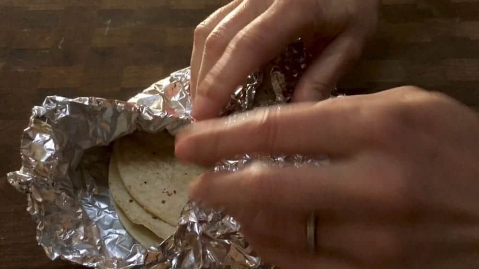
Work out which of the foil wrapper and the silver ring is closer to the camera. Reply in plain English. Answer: The silver ring is in front.
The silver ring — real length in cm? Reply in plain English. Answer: Roughly 2.0 centimetres at its longest.
